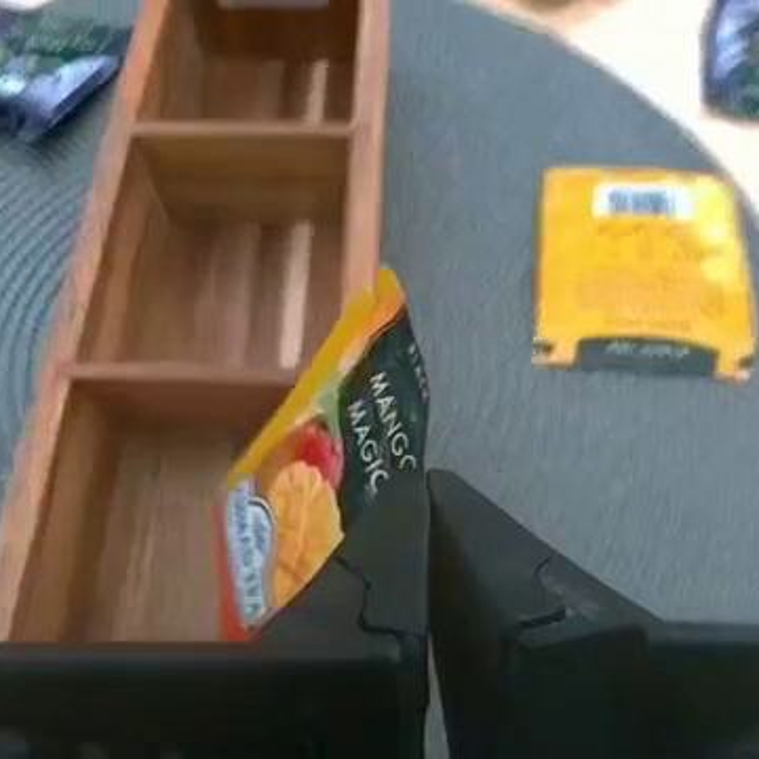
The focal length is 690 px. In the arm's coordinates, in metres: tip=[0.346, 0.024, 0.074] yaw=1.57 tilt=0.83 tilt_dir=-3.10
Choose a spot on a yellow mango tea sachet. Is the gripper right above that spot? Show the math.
Yellow mango tea sachet: pixel (321, 456)
Where the gripper would land: (407, 593)
Error right in the picture ≈ -0.018 m
Error up in the picture ≈ 0.012 m
Picture right, in the arm's axes = (cos(yaw), sin(yaw)) = (cos(1.57), sin(1.57)) = (0.001, 1.000)
Picture up, in the arm's axes = (-sin(yaw), cos(yaw)) = (-1.000, 0.001)
Move = error right · picture right + error up · picture up = -0.018 · (0.001, 1.000) + 0.012 · (-1.000, 0.001) = (-0.012, -0.018) m
Target = tip + move = (0.346, 0.024) + (-0.012, -0.018) = (0.334, 0.006) m
Distance to move = √((-0.012)² + (-0.018)²) = 0.022 m
Lined up (within 0.02 m)? 0.022 ≥ 0.02, so no
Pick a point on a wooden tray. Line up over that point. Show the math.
Wooden tray: pixel (100, 346)
Where the gripper would land: (407, 593)
Error right in the picture ≈ -0.079 m
Error up in the picture ≈ 0.055 m
Picture right, in the arm's axes = (cos(yaw), sin(yaw)) = (cos(1.57), sin(1.57)) = (0.001, 1.000)
Picture up, in the arm's axes = (-sin(yaw), cos(yaw)) = (-1.000, 0.001)
Move = error right · picture right + error up · picture up = -0.079 · (0.001, 1.000) + 0.055 · (-1.000, 0.001) = (-0.055, -0.079) m
Target = tip + move = (0.346, 0.024) + (-0.055, -0.079) = (0.291, -0.055) m
Distance to move = √((-0.055)² + (-0.079)²) = 0.096 m
Lined up to begin with (within 0.02 m)? 0.096 ≥ 0.02, so no
